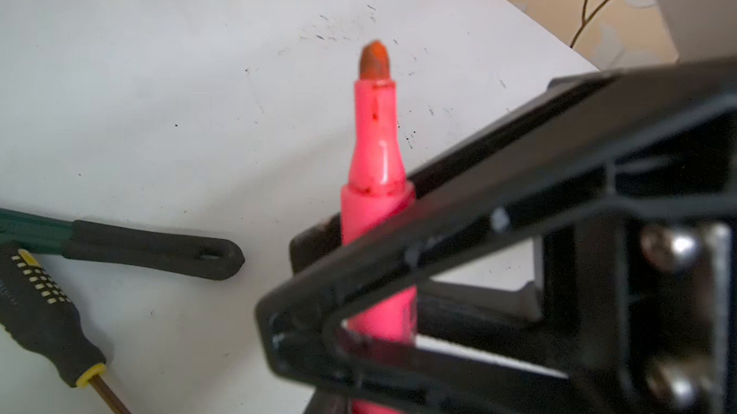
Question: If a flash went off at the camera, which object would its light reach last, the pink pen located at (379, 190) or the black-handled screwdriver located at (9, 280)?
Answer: the black-handled screwdriver

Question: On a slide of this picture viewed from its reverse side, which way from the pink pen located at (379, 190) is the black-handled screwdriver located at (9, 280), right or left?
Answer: right

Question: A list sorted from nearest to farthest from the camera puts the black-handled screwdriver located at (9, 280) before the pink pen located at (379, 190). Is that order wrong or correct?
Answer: wrong

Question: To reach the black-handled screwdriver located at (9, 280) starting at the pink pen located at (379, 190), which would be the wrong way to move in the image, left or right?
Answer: right

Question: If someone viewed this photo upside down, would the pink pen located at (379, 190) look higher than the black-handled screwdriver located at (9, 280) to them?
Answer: no

